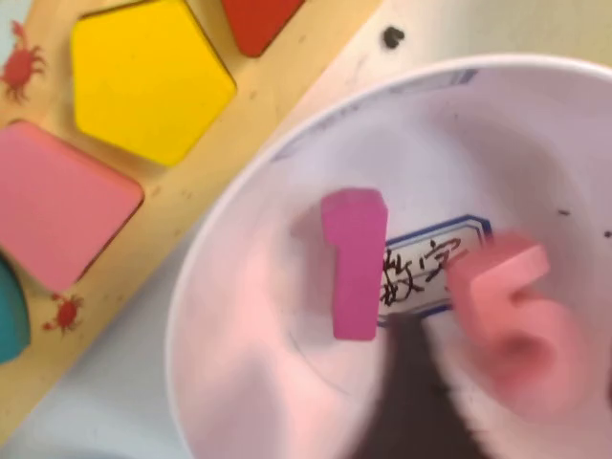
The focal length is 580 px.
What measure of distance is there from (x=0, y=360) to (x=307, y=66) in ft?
0.360

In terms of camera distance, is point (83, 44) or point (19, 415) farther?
point (19, 415)

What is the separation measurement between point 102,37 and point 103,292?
0.066 meters

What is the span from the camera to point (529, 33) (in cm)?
13.4

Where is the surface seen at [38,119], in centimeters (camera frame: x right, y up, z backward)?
(-6.4, 2.8, -13.9)

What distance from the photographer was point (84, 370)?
0.165m

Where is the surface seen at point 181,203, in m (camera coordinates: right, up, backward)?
(-0.032, 0.008, -0.147)

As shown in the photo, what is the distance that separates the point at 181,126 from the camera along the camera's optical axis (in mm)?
133

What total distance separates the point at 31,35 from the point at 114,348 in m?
0.083

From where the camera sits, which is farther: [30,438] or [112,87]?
[30,438]

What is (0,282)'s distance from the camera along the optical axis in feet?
0.481

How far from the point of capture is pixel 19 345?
0.508 feet

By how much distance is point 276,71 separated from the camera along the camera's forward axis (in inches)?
5.34

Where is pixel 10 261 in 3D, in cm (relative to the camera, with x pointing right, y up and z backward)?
(-7.5, -0.7, -14.9)

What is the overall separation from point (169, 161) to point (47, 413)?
0.089 meters

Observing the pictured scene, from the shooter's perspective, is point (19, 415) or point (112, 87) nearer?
point (112, 87)

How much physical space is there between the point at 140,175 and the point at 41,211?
0.079 ft

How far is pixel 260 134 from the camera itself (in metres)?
0.141

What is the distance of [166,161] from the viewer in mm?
138

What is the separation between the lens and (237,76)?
136mm

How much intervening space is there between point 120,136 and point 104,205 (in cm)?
1.7
